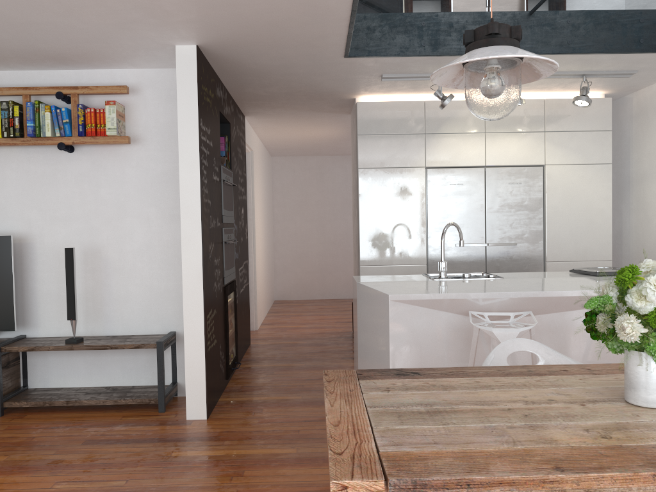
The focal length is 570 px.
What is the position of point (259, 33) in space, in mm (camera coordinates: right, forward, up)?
(-431, 3557, 1330)

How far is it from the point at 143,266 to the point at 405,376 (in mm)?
2825

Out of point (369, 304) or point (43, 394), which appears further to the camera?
point (43, 394)

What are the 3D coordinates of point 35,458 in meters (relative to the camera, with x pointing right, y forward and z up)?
(-1.67, 3.25, -1.21)

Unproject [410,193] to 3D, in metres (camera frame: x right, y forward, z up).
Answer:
(0.77, 5.33, 0.49)

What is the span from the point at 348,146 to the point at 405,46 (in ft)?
15.4

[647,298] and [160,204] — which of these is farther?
[160,204]

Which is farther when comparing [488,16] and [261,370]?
[261,370]

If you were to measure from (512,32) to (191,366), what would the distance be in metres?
2.98

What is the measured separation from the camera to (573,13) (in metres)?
4.08

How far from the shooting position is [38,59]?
4013 mm

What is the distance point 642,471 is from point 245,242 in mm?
5013

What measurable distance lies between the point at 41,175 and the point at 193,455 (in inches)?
97.4

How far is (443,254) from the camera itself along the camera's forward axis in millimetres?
3988

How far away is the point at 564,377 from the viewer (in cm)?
205

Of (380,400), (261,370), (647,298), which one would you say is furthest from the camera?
(261,370)

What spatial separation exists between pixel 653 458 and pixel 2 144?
4.38 m

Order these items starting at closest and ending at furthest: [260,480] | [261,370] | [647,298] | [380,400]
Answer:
[647,298] < [380,400] < [260,480] < [261,370]

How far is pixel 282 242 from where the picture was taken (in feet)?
32.6

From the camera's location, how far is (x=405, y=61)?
4225 mm

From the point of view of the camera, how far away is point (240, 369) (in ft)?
16.9

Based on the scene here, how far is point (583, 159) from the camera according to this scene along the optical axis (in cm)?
535

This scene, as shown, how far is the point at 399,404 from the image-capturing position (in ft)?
5.83
